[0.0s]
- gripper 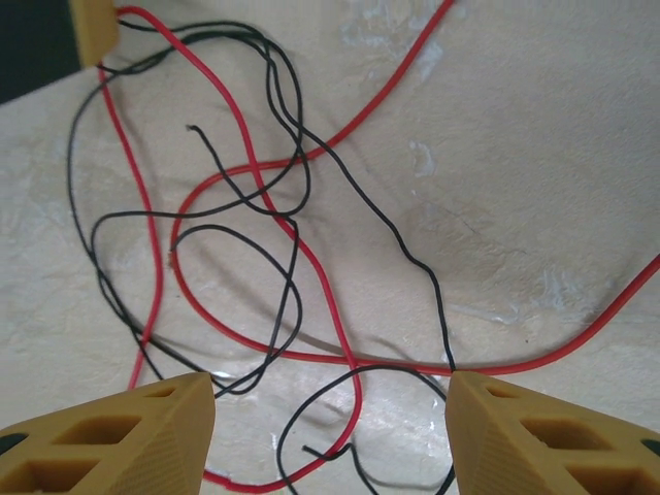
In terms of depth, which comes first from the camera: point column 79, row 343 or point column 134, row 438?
point column 134, row 438
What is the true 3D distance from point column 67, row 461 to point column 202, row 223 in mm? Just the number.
133
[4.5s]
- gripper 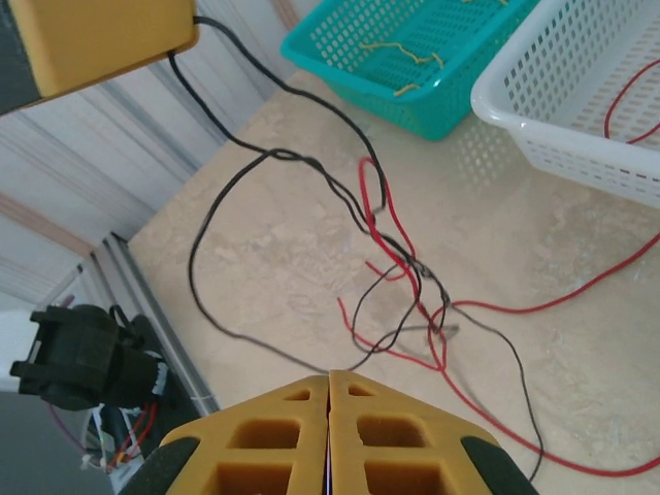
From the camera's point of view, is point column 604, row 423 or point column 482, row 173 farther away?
point column 482, row 173
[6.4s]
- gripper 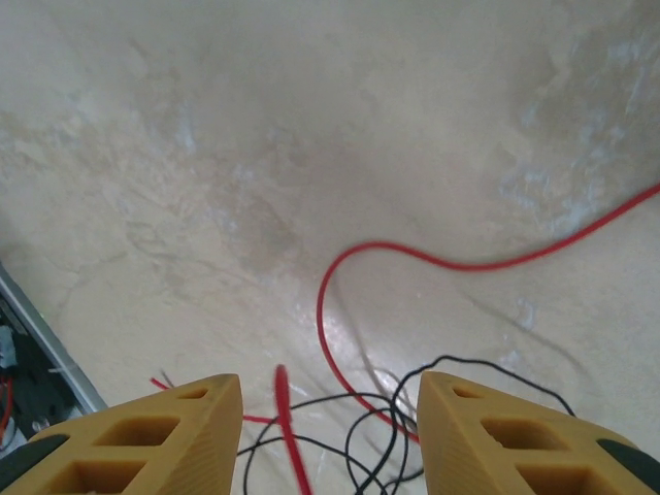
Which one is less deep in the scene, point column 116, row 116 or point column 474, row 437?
point column 474, row 437
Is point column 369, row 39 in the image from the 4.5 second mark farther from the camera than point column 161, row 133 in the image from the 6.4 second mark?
Yes
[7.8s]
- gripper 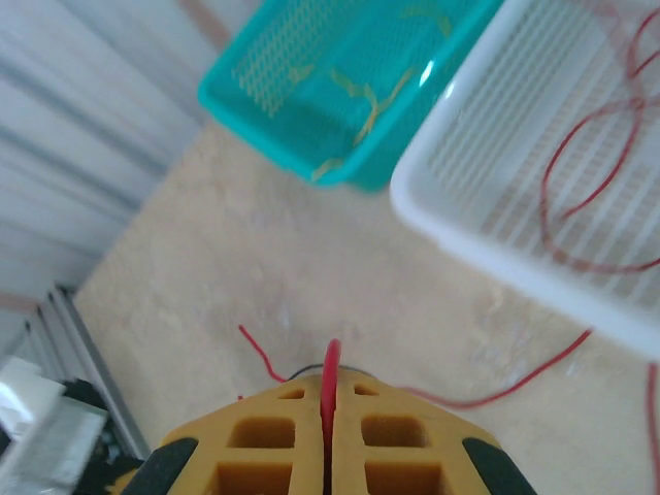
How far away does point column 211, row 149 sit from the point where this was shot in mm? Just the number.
591
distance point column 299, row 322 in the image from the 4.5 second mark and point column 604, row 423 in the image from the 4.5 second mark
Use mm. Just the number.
272
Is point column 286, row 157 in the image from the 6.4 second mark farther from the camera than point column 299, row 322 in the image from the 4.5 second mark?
No
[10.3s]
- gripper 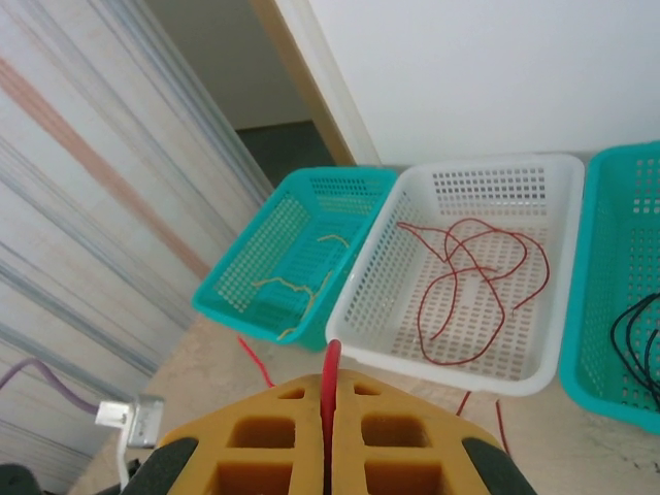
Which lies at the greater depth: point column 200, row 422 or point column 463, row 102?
point column 463, row 102
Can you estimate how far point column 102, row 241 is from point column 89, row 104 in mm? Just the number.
242
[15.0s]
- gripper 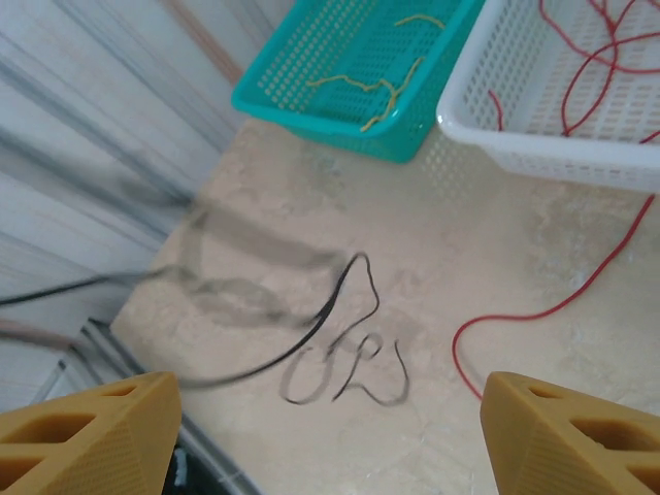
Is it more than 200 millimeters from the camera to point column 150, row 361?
Yes
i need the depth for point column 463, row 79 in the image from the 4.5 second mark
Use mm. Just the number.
394
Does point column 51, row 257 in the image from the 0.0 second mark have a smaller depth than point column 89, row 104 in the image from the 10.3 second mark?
Yes
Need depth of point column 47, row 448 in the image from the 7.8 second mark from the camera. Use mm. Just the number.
178
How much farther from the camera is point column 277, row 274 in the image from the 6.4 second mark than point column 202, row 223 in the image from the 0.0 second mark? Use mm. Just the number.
56
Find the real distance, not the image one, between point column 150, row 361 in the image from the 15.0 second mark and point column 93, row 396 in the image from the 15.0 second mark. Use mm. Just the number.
517
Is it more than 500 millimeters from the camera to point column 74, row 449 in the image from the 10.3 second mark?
Yes
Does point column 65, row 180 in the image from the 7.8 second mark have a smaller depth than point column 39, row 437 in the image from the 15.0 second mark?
No
